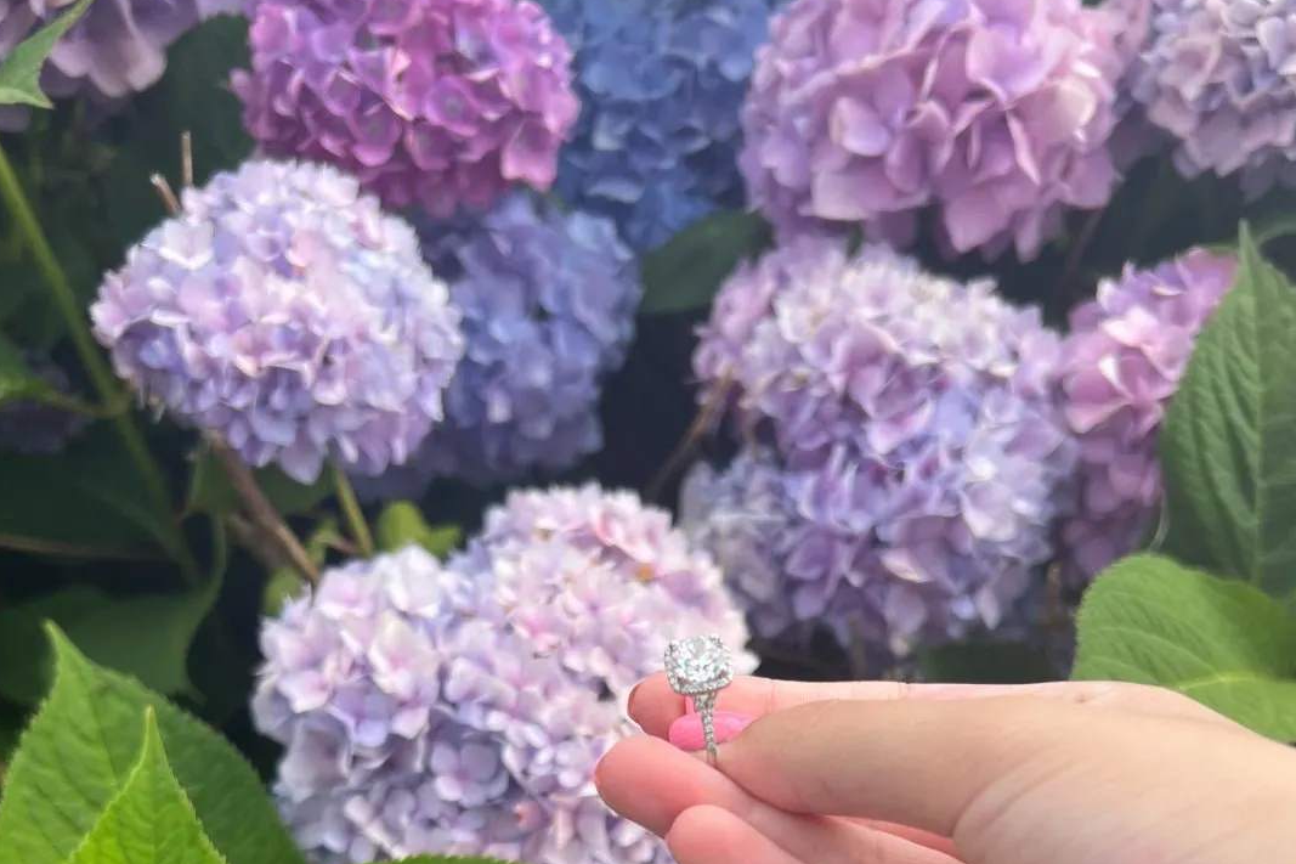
<question>How far is the surface at column 148, row 295 to the pale purple flower cluster at column 486, row 693 in centimetres? Format: JSON</question>
<answer>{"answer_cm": 15.0}</answer>
<question>20 centimeters — is the surface at column 368, row 124 closer than that to the camera? Format: JSON</question>
<answer>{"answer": false}</answer>
<question>the surface at column 963, row 653 vs the surface at column 148, row 295, which is further away
Format: JSON</question>
<answer>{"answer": "surface at column 963, row 653"}</answer>
